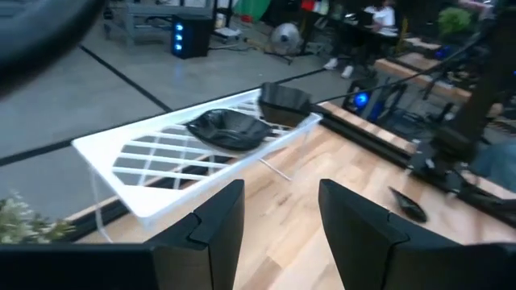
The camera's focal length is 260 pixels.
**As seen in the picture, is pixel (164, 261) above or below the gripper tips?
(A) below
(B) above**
A

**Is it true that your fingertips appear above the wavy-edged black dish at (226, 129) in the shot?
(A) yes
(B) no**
B

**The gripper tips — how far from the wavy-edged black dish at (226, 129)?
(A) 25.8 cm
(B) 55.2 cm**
A

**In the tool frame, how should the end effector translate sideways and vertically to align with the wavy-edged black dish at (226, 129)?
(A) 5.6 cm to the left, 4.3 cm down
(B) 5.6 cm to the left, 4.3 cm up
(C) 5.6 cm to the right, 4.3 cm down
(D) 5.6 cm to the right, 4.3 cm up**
A

